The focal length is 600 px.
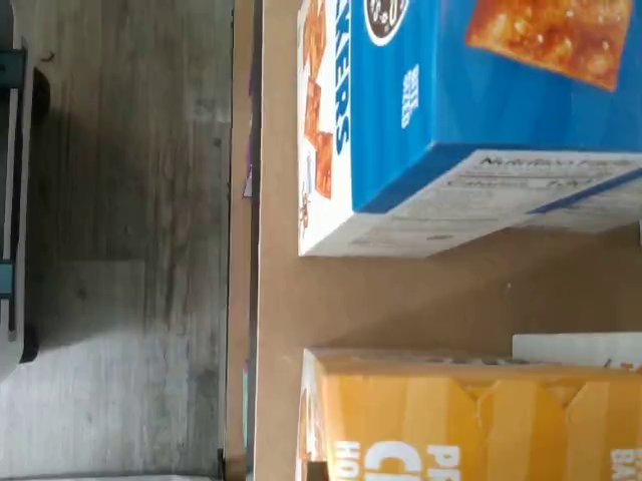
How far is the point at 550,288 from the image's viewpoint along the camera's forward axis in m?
0.360

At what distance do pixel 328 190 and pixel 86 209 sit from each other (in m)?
0.860

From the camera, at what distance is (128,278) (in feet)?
3.285

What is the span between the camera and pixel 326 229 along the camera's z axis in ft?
0.829

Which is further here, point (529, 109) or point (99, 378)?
point (99, 378)

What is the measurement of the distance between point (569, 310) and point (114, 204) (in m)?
0.831

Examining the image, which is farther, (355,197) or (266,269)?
(266,269)

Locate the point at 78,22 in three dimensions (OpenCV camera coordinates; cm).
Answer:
(-43.0, -39.3, 104.5)

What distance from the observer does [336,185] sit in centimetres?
22.9

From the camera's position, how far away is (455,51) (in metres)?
0.129

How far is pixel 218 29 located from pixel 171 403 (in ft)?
2.152

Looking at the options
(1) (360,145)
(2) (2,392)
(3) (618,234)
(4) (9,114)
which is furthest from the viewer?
(2) (2,392)

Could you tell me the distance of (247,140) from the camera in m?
0.985

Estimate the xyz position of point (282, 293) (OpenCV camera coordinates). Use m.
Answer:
(-0.026, 0.023, 0.328)

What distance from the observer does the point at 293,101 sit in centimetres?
34.3

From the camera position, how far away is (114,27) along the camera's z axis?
1.056 meters

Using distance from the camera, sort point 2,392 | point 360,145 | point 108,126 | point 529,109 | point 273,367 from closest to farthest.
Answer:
point 529,109 → point 360,145 → point 273,367 → point 2,392 → point 108,126

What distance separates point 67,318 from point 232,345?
26.9 centimetres

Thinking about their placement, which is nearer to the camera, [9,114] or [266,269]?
[266,269]

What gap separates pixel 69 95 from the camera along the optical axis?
1.026 metres

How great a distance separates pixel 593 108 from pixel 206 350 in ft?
3.077

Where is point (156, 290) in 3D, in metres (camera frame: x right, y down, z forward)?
(-0.287, 0.064, 1.007)

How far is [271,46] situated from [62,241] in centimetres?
76.4
